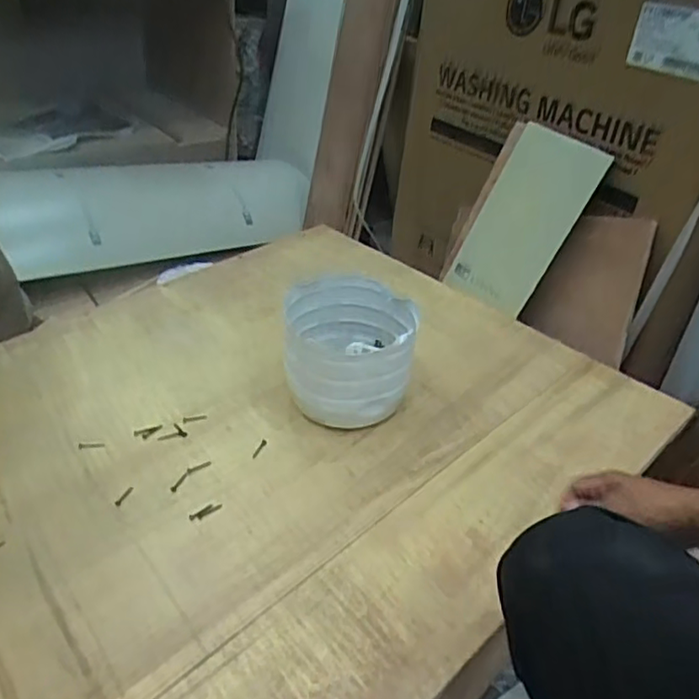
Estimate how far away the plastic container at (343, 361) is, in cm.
85.6
